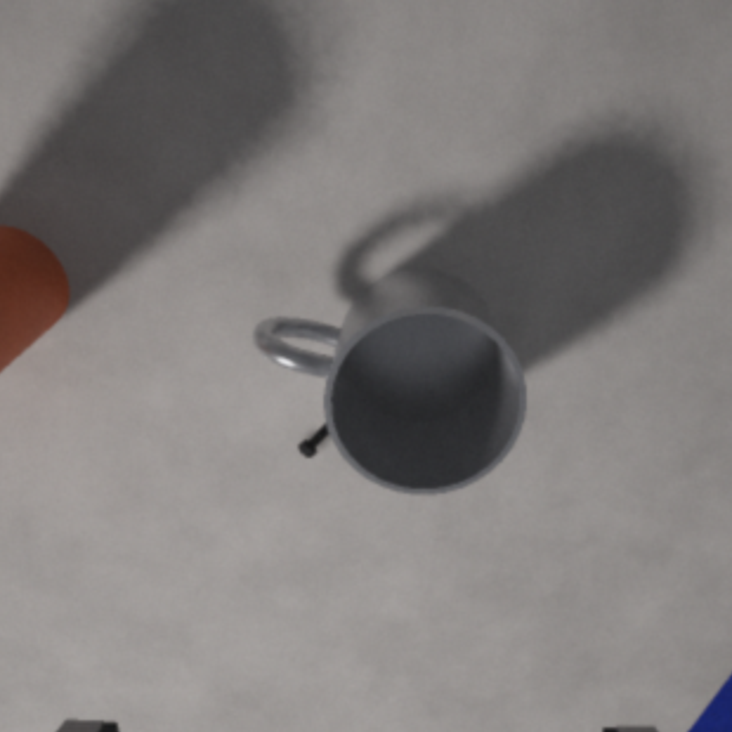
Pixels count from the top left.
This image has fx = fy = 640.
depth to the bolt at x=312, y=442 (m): 0.355
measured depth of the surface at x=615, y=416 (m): 0.349
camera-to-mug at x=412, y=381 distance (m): 0.344
